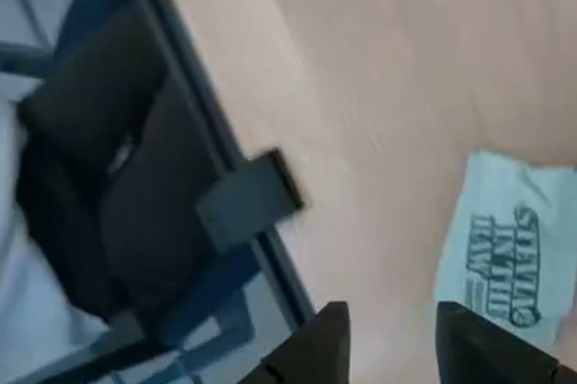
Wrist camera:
Operator: Is the green packet still farther away than 7.5 cm along the line the tool tip is pointing?
Robot: no
Operator: Which way is the green packet, left or right of the gripper jaws?
Robot: right
